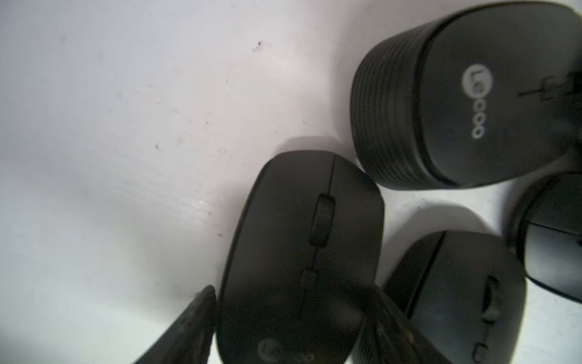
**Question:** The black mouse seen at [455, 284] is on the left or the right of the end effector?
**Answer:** right

